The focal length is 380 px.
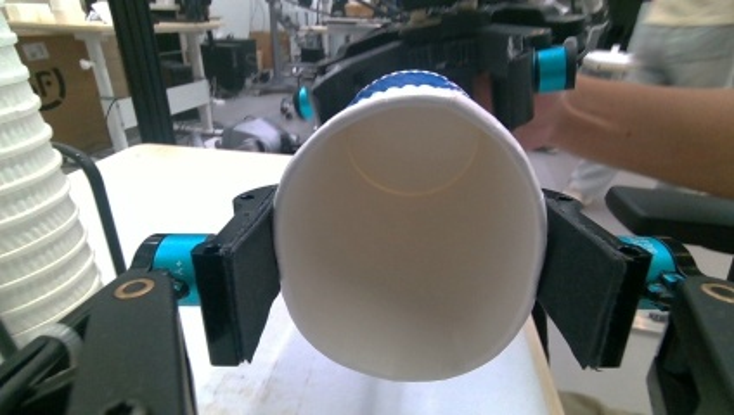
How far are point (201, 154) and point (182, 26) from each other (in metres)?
2.43

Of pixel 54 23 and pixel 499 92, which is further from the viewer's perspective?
pixel 54 23

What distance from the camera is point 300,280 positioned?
91mm

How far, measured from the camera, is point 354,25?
1556 mm

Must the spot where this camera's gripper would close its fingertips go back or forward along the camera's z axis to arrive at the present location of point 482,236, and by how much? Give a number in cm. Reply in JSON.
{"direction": "back", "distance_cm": 2.6}

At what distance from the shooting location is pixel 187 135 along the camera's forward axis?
2.40m

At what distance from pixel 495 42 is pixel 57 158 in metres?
0.22

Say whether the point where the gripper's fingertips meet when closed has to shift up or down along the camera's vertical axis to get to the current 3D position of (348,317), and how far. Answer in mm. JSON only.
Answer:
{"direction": "down", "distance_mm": 20}

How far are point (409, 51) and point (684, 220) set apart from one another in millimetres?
296

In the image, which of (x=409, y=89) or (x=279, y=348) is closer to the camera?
(x=409, y=89)

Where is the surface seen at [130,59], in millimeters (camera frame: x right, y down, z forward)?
(-747, -466, 1175)

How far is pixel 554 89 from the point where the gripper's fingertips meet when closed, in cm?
7.9

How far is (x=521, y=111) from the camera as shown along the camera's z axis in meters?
0.13

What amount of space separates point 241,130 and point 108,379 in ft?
6.80

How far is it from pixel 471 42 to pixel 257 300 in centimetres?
16.9

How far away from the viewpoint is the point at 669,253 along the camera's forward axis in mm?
76

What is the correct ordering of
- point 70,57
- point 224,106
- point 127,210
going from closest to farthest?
1. point 127,210
2. point 70,57
3. point 224,106

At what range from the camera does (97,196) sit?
0.21 m

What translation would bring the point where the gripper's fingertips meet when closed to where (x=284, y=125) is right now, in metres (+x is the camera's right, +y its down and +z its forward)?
(-0.670, -0.660, 2.883)

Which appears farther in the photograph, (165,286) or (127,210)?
(127,210)

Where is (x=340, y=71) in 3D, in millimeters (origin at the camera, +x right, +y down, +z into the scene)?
(-13, -67, 185)

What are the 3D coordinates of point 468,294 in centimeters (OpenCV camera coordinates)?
(2.4, 2.1, 9.1)

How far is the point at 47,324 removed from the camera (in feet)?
0.61

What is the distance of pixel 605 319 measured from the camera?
6.7 cm

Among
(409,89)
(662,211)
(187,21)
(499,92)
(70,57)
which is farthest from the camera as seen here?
(187,21)

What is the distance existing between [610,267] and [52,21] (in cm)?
252.7

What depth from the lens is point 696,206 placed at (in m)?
0.34
